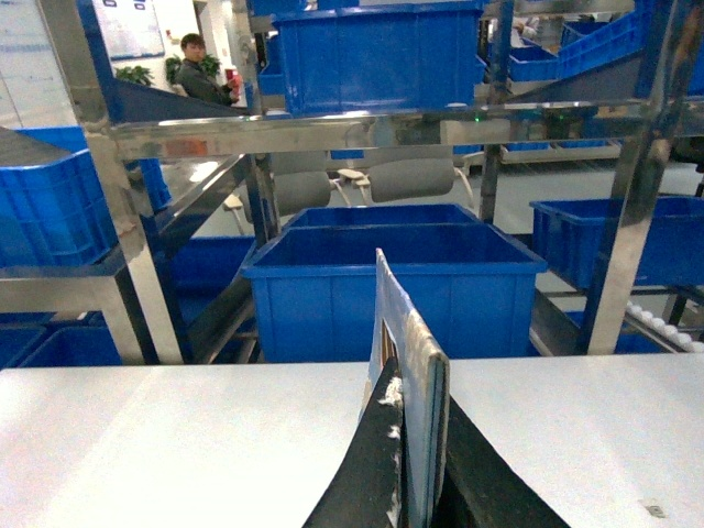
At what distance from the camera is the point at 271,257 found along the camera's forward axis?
2.697 feet

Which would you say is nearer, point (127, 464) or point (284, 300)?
point (127, 464)

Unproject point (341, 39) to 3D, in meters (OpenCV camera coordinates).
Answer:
(-0.040, -0.392, 0.734)

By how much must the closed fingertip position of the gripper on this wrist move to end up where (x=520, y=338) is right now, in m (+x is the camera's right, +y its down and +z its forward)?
(0.244, 0.081, 0.624)

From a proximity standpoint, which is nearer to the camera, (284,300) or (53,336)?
(284,300)

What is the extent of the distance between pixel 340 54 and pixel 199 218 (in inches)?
16.81

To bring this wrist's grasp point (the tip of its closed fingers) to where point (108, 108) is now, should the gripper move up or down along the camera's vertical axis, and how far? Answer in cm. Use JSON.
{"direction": "up", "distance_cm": 21.9}

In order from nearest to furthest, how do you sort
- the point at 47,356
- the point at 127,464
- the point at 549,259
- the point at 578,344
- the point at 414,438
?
the point at 414,438, the point at 127,464, the point at 578,344, the point at 47,356, the point at 549,259

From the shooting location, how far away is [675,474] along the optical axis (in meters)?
0.48

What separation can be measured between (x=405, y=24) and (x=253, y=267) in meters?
0.47

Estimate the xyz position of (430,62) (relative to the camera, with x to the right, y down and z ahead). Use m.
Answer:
(0.108, -0.357, 0.740)

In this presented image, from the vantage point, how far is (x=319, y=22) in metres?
0.72

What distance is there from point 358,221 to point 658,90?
88.6 centimetres

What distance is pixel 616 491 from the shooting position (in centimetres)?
46.5

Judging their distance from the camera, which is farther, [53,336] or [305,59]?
[53,336]

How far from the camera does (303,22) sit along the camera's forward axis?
2.383 feet

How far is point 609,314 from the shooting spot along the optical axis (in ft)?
2.07

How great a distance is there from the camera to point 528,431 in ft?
1.77

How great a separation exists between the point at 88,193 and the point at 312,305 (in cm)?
39.2

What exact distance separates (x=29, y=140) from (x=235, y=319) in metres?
0.54

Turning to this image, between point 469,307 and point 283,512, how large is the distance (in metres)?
0.40

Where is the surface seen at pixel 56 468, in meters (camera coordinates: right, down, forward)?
(-0.363, 0.227, 0.517)

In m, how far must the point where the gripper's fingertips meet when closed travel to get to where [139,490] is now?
0.51

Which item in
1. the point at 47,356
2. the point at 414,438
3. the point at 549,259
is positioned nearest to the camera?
the point at 414,438

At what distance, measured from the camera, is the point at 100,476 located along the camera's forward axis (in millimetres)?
503

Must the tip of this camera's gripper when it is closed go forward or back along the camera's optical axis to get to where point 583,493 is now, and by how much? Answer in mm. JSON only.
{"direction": "forward", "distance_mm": 364}

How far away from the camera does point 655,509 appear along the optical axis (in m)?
0.45
